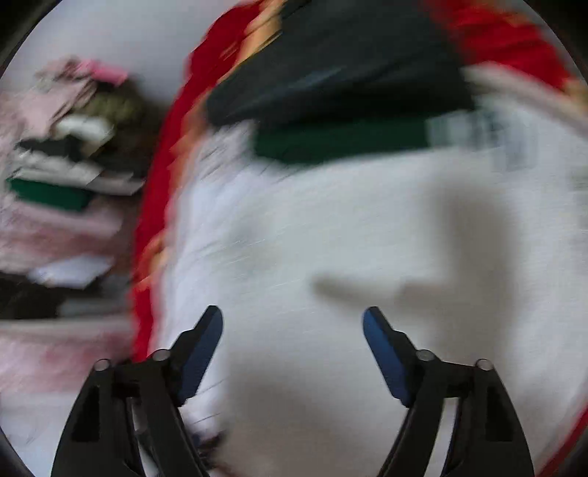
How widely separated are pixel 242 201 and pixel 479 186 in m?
0.16

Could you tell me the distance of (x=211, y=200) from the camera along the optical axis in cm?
19.9

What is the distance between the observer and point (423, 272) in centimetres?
10.0

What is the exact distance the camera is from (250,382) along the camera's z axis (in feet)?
0.53

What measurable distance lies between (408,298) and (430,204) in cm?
4.9

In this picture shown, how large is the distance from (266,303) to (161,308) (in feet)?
0.63

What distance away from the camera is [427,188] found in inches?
3.89

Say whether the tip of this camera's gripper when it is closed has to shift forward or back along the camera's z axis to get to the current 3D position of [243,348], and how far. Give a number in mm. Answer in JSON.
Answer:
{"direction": "forward", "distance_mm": 38}

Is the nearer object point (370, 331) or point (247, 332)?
point (370, 331)

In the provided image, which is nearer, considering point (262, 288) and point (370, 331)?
point (370, 331)

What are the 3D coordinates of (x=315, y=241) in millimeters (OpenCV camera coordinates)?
(13, -3, 135)

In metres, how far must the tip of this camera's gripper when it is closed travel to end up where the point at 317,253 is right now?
0.04

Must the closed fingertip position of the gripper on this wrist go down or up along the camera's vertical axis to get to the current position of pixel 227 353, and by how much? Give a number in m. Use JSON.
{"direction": "down", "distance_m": 0.058}

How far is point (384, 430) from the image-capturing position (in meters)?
0.10

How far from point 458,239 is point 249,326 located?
0.15 meters

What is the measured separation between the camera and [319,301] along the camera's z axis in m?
0.13

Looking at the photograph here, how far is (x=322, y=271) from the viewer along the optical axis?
132 mm

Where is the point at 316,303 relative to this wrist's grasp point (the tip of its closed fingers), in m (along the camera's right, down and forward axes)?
(0.013, -0.002, 0.004)

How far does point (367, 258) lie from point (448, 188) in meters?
0.06

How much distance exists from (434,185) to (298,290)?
0.10m

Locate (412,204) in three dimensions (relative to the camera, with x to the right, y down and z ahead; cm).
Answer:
(6.1, -2.2, 10.4)

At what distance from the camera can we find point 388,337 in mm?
82

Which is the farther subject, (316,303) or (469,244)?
(316,303)

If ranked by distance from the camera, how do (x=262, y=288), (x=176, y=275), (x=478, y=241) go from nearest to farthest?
(x=478, y=241) < (x=262, y=288) < (x=176, y=275)

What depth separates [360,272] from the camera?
4.68 inches

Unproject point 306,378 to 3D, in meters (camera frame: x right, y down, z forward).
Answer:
(0.009, 0.089, 0.134)

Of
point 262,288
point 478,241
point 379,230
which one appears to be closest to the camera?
point 478,241
